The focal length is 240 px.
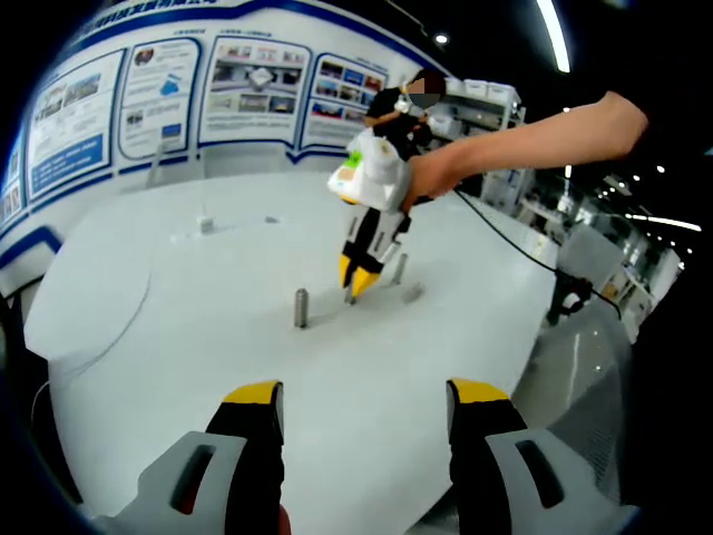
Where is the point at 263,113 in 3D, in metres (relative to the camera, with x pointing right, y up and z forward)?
(-0.877, 1.436, 1.640)

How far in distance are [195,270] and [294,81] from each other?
220.6cm

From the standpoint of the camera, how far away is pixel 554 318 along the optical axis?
832 millimetres

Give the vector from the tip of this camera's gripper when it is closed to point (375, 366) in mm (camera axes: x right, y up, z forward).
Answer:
(14, -52, 150)

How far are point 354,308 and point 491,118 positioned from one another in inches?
157.94

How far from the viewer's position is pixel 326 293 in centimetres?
36.1

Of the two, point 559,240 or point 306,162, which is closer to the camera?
point 306,162

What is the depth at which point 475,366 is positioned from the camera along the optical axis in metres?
0.29

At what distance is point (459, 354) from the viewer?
0.988 feet

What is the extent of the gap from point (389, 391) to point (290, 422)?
112 mm

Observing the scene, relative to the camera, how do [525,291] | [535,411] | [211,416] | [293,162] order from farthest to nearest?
[293,162]
[525,291]
[535,411]
[211,416]

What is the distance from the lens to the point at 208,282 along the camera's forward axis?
31.7 centimetres

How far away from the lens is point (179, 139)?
128.1 cm

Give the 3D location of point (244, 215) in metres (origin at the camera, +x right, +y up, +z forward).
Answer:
(-0.299, 0.147, 0.543)

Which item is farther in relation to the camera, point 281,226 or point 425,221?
point 425,221

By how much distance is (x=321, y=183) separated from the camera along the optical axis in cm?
96.1

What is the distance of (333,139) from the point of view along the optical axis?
2.27 m

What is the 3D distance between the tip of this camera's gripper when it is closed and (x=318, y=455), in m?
0.12

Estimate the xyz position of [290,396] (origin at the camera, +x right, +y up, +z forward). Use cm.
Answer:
(-7.2, -12.5, 21.0)

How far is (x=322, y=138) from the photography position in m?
2.19

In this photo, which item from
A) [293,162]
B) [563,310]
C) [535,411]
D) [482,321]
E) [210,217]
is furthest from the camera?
[293,162]

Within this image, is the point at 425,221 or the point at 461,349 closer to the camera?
the point at 461,349

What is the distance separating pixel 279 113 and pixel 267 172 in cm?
127.6

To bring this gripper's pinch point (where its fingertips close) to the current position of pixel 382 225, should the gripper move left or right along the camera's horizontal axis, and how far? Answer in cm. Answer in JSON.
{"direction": "right", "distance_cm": 2.2}

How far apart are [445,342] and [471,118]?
4.00 m

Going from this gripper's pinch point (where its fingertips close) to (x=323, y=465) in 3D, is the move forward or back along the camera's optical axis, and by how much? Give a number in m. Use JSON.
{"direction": "forward", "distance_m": 0.041}

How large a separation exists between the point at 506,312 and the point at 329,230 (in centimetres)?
43.9
